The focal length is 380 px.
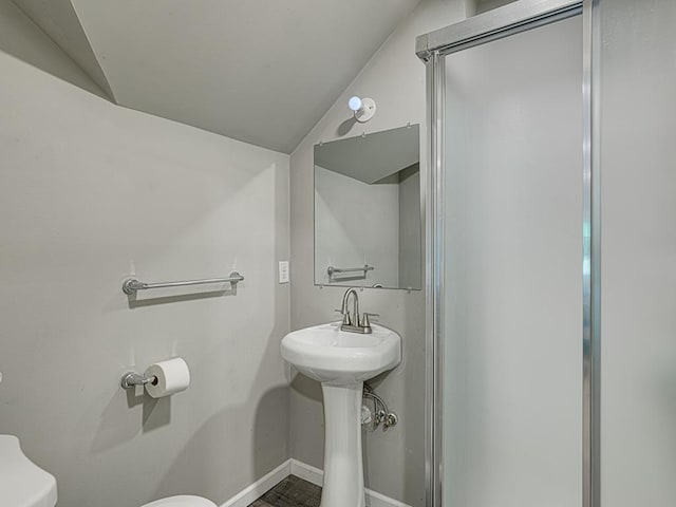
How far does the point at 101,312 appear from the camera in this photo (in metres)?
1.43

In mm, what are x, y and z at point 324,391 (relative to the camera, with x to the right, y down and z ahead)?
(-61, 638, 1768)

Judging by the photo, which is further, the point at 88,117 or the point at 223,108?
the point at 223,108

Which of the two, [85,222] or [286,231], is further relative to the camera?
[286,231]

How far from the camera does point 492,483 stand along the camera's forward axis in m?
1.27

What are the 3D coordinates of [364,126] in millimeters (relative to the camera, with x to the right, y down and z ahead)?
(141, -665, 1995)

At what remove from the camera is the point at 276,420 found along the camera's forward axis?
7.26 feet

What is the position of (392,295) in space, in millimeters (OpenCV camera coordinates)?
(270, 207, 1894)

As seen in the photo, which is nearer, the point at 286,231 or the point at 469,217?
the point at 469,217

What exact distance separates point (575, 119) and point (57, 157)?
5.49ft

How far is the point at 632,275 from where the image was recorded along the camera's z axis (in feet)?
3.36

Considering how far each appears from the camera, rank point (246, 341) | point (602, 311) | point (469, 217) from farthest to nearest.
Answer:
point (246, 341), point (469, 217), point (602, 311)

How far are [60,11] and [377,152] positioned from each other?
1333 mm

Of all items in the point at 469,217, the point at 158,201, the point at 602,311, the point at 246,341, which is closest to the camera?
the point at 602,311

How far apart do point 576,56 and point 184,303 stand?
1.72 m

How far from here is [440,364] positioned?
4.40 feet

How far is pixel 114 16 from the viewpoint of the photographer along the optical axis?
1.25 meters

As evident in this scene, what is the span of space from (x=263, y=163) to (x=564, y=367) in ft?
5.54

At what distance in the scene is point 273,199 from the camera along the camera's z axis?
2176 mm

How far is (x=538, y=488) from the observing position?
1191mm

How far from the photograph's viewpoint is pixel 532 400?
1.21m

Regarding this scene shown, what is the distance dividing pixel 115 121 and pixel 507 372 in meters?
1.69

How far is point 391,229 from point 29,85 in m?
1.50
